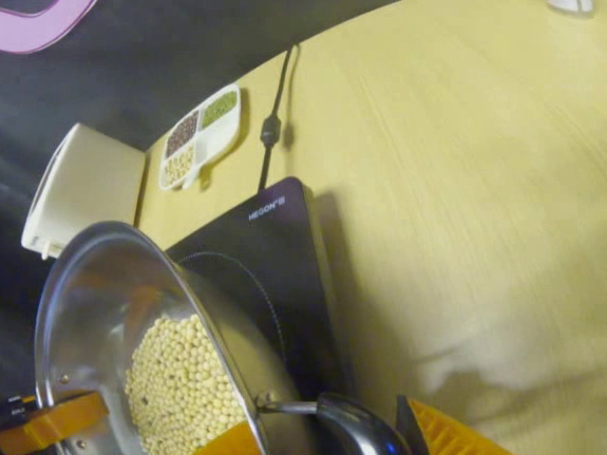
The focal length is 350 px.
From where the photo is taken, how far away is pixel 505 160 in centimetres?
21.0

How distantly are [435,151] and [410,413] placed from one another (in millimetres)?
213

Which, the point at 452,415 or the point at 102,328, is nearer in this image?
the point at 452,415

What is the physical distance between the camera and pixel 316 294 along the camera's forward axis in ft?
0.642

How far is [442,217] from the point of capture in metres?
0.220

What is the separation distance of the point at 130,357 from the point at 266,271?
16.4 cm

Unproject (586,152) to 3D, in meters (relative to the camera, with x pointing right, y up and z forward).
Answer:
(0.197, 0.071, 0.174)

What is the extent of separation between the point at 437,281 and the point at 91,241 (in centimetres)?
24.9

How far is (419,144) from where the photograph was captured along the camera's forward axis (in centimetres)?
25.8

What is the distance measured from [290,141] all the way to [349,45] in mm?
187

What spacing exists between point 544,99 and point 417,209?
159mm

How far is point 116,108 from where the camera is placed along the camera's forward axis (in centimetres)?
47.3

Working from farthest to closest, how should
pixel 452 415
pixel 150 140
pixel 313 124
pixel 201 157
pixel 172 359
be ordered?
1. pixel 150 140
2. pixel 201 157
3. pixel 313 124
4. pixel 172 359
5. pixel 452 415

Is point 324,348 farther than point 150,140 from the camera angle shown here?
No

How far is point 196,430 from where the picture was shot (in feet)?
0.651

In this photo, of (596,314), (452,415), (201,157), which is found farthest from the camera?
(201,157)

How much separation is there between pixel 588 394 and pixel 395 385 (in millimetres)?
126

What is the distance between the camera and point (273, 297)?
0.211 meters

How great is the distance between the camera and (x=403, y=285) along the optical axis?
0.216m

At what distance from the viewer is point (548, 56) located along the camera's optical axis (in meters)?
0.221

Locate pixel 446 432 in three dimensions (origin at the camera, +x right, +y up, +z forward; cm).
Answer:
(5.1, -8.4, 9.4)

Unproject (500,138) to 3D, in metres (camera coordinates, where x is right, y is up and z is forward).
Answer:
(0.146, 0.082, 0.219)
